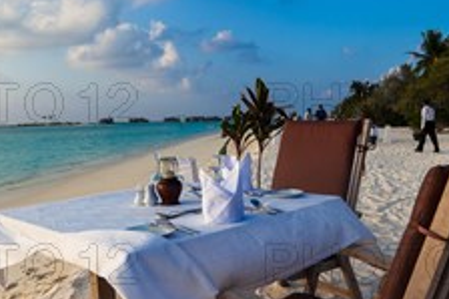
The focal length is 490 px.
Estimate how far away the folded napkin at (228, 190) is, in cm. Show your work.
Endpoints: (226, 158), (226, 224)
True span ≈ 27.7 cm
Apparent span = 224 − 158 = 66 px
Depth = focal length × true span ÷ apparent span = 490 × 27.7 ÷ 66 = 205.7 cm
